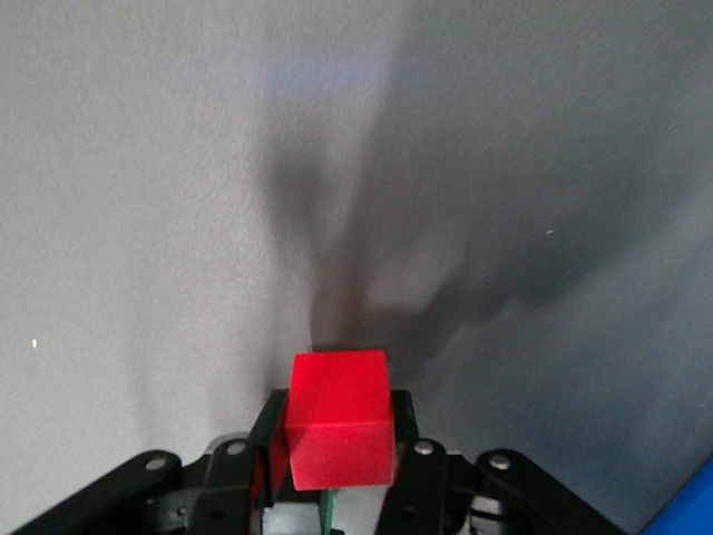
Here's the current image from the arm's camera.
Let's figure out how wide the red cube is. Use cm. Reply in plain English.
I'd estimate 3.3 cm.
